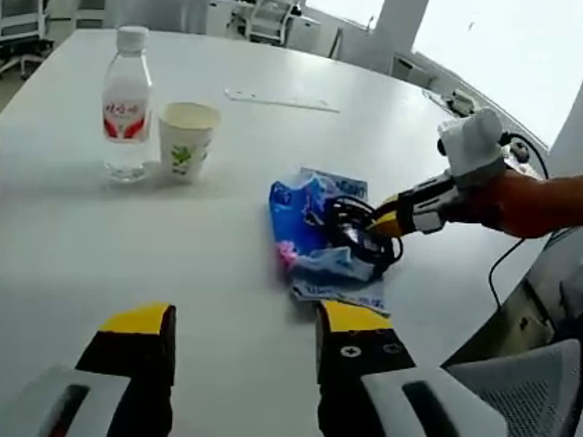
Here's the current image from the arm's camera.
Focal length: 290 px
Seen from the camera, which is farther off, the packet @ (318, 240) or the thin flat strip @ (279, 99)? The thin flat strip.
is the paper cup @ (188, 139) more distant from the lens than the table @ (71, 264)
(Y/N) Y.
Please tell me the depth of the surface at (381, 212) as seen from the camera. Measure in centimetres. Approximately 35.9 cm.
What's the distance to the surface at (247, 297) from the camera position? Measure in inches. Approximately 10.2 in.
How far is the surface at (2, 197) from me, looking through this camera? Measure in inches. Approximately 8.1 in.
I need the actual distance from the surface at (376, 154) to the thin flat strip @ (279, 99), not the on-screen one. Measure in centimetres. Approximately 24.9 cm.
